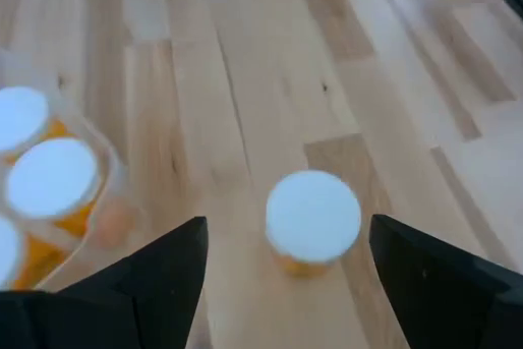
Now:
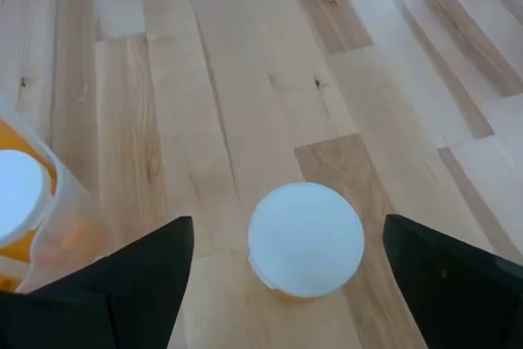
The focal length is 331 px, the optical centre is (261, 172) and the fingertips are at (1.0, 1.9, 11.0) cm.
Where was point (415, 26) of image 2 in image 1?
[415, 39]
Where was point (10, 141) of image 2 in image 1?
[65, 132]
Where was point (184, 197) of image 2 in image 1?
[204, 186]
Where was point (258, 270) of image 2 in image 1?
[275, 244]
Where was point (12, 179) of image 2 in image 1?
[69, 164]
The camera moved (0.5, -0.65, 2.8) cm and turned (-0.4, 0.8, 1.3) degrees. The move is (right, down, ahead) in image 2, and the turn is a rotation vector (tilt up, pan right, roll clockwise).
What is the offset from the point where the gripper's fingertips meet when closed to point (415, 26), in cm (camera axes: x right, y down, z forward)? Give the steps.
In image 1: (415, 39)
Lens distortion: small
Corrected for the turn = (415, 39) rotated by (0.4, -0.8, -1.3) degrees = (407, 34)
Shift in x = 407 - 415 = -8 px, too small to triangulate
Estimated depth ≈ 26.9 cm
Right of the camera ≈ 12.6 cm
Down from the camera ≈ -12.0 cm
Offset = (right, down, depth) - fingertips = (12.6, -12.0, 26.9) - (1.0, 1.9, 11.0) = (11.6, -13.9, 15.9) cm
Would closing now pinch that exact spot? no
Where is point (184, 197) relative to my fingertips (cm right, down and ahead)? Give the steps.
In image 1: (204, 186)
Lens distortion: small
Corrected for the turn = (204, 186) rotated by (0.4, -0.8, -1.3) degrees = (200, 185)
Shift in x = 200 - 184 = 16 px
Pixels from centre = 200 - 261 = -61 px
Depth = (focal length · move right - pixels from centre · move ahead) / shift = (331 · 0.5 - (-61) · 2.8) / 16 = (165.5 - (-170.8)) / 16 = 336.3 / 16 = 21.0 cm
Right of the camera = (x - centre x) · depth / focal length = (184 - 261) · 21.0 / 331 = -4.9 cm
Down from the camera = (y - centre y) · depth / focal length = (197 - 172) · 21.0 / 331 = 1.6 cm
Offset = (right, down, depth) - fingertips = (-4.9, 1.6, 21.0) - (1.0, 1.9, 11.0) = (-5.9, -0.3, 10.0) cm
Would closing now pinch that exact spot? no
